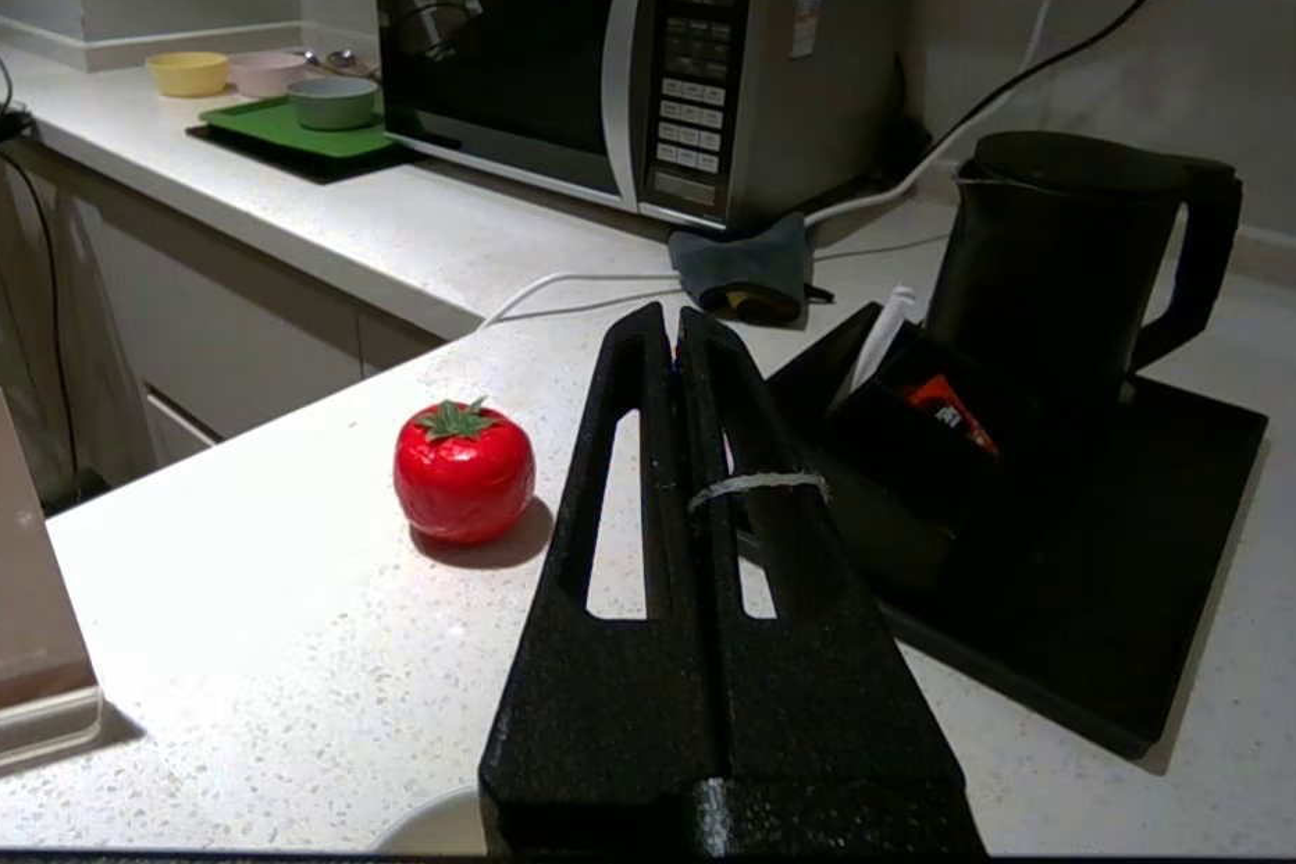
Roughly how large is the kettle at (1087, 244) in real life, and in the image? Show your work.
Physical size ≈ 16.1 cm
Opposite edges: (1053, 405), (1110, 142)
Size in the image = √((1110 - 1053)² + (405 - 142)²) = 269 px
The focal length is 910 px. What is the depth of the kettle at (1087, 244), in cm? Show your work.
Distance from the camera = focal length × physical size / size in the image = 910 × 16.1 / 269 = 54.5 cm
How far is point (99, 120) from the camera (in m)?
1.219
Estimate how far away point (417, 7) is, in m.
0.957
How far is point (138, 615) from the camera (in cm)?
44.7
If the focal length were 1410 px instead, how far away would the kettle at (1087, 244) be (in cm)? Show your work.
Distance from the camera = focal length × physical size / size in the image = 1410 × 16.1 / 269 = 84.4 cm
